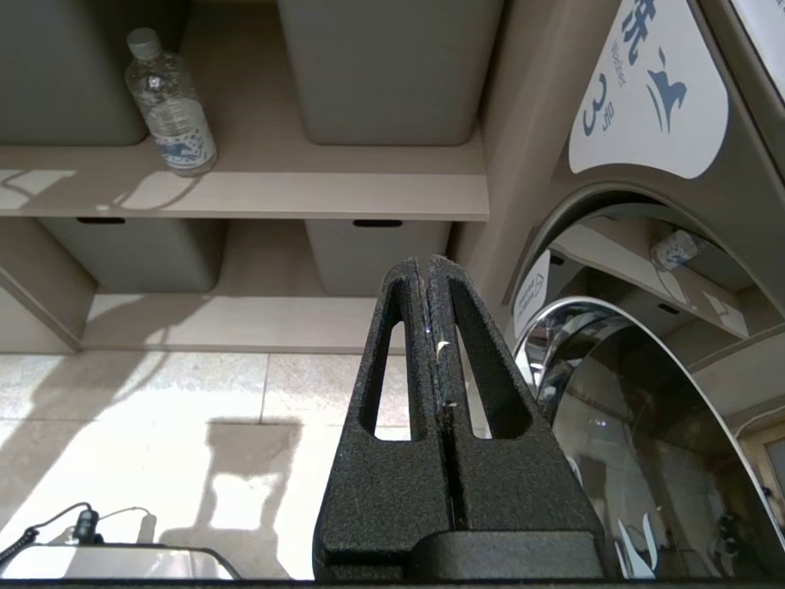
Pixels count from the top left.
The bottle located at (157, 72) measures 6.8 cm across.
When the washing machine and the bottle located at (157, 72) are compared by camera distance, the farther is the bottle.
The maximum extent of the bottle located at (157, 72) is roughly 18.9 cm.
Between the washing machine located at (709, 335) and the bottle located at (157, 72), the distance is 60.2 cm.
